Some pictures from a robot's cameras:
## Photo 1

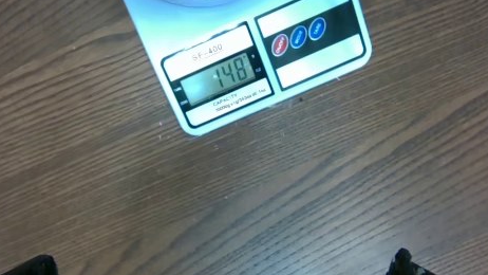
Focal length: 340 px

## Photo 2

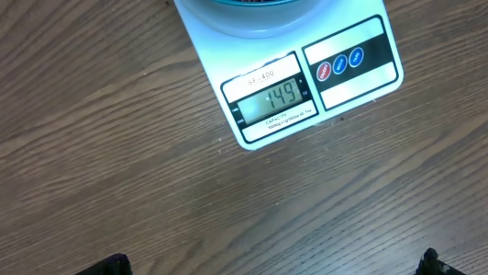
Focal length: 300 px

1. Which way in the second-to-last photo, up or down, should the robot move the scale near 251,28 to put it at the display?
down
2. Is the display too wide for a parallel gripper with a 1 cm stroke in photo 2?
yes
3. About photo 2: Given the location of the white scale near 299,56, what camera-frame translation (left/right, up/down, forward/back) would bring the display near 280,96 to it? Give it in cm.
1 cm to the right; 3 cm up; 1 cm back
